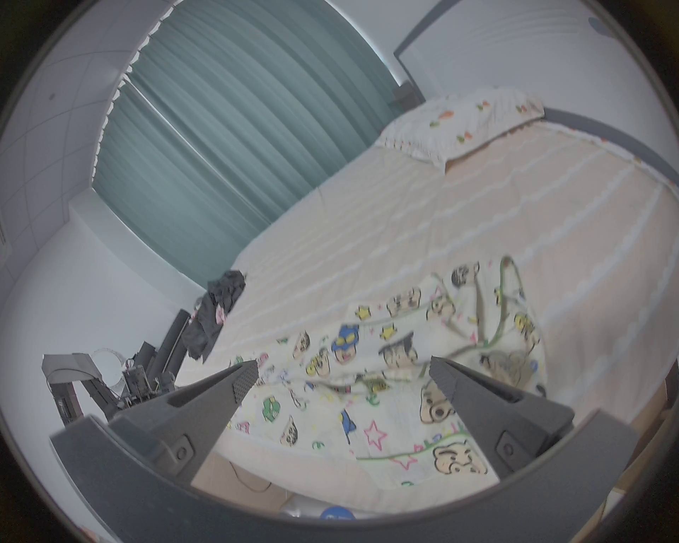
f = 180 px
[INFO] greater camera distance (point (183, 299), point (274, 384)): point (183, 299)
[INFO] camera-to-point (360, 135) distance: 1.28 meters
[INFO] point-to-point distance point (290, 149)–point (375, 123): 0.74 meters
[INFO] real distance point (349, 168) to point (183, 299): 2.64 meters
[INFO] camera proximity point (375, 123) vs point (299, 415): point (299, 415)
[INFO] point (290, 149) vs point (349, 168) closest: point (349, 168)
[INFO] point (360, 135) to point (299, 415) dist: 1.71 meters
